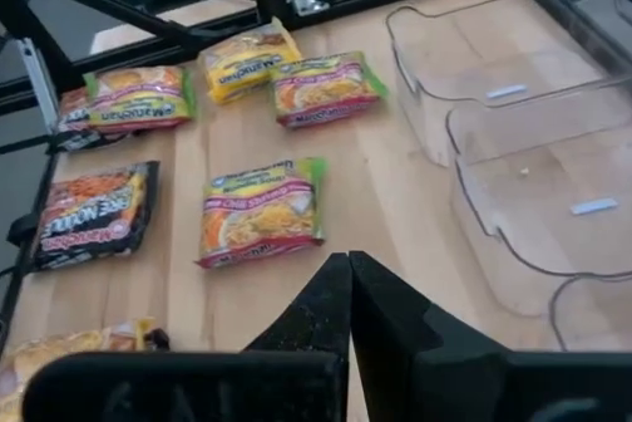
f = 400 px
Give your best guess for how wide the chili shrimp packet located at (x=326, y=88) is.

0.135 metres

